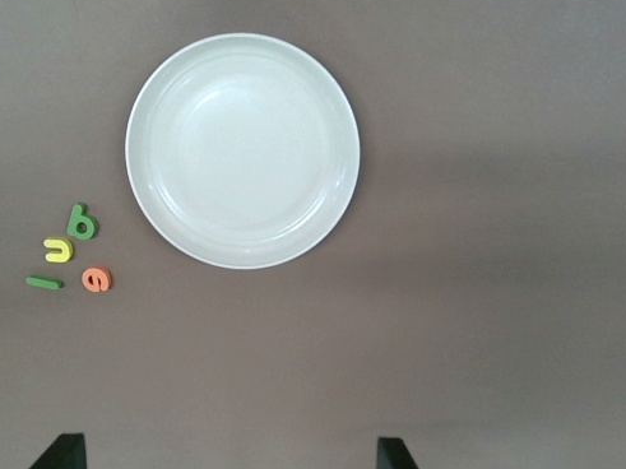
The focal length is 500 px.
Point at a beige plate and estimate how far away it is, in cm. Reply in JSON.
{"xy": [241, 149], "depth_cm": 43.5}
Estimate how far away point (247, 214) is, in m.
0.456
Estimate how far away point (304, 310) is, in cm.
49.7
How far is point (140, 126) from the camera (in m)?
0.414
